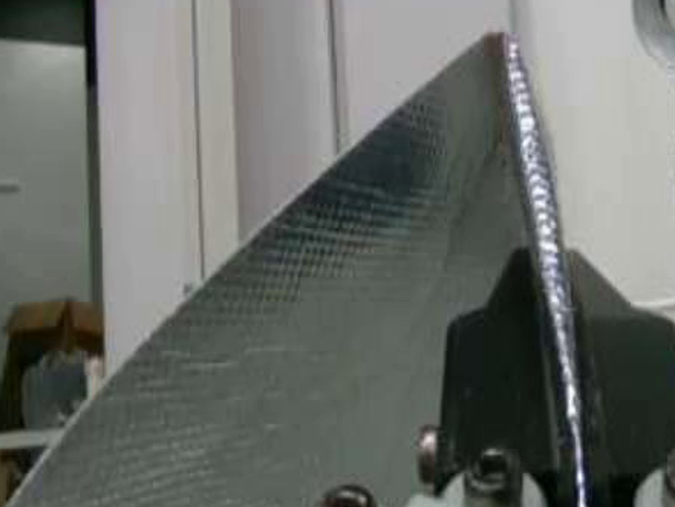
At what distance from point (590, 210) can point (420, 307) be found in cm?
132.5

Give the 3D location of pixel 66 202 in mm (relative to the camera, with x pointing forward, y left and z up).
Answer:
(5619, 1825, 256)

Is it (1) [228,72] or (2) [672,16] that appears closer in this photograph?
(2) [672,16]

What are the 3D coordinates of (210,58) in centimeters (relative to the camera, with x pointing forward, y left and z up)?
(130.3, 20.2, 24.0)

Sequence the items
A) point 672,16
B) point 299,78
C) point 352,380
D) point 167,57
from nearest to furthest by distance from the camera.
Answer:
1. point 352,380
2. point 672,16
3. point 167,57
4. point 299,78

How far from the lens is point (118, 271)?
1.504 metres

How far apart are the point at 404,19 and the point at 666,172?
59.8cm

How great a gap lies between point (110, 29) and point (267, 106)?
12.72 inches

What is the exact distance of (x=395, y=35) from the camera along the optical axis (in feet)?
5.042

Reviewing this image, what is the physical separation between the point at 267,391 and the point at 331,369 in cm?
1.5

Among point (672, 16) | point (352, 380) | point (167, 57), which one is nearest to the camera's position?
point (352, 380)

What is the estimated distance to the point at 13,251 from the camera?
17.817 ft

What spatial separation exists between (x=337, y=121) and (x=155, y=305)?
42.4 cm

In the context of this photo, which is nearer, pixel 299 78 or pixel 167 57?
pixel 167 57

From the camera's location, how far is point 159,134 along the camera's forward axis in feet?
4.376

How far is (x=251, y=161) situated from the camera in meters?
1.452

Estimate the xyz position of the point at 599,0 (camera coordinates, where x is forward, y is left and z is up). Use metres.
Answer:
(1.382, -0.503, 0.367)

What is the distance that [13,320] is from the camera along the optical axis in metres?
4.549

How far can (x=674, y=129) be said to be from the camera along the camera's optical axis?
1.192m

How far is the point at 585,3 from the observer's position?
1.421 meters

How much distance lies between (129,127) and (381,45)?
486mm

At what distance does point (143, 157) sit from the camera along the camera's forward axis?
4.600 feet
